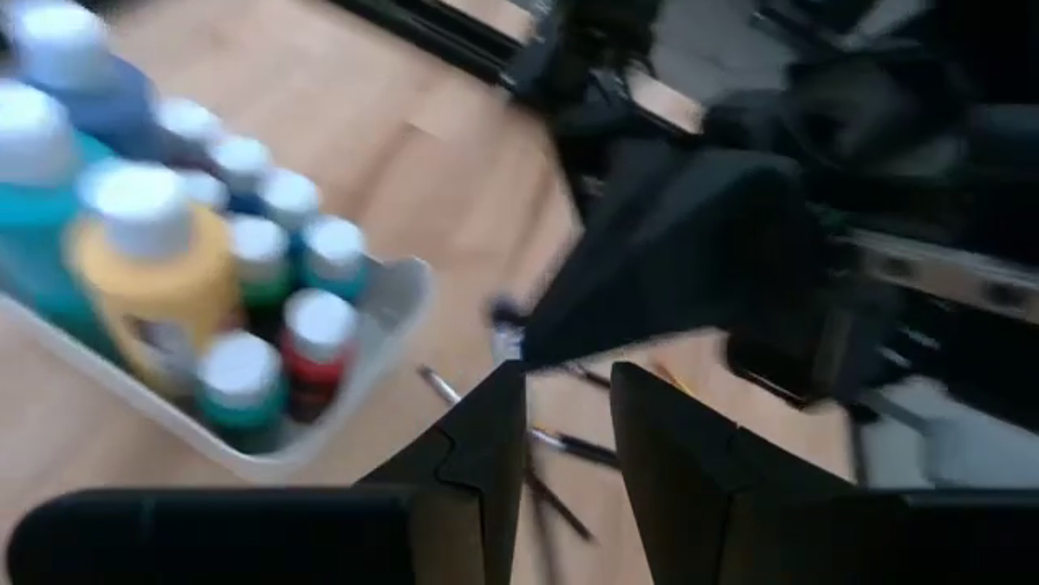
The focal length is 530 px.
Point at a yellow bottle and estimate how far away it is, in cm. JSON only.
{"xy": [150, 246], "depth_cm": 17.7}
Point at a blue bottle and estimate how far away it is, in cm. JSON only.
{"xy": [49, 153], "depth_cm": 17.8}
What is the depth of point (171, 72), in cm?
42.0
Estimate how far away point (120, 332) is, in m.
0.202
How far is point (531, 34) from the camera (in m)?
0.602
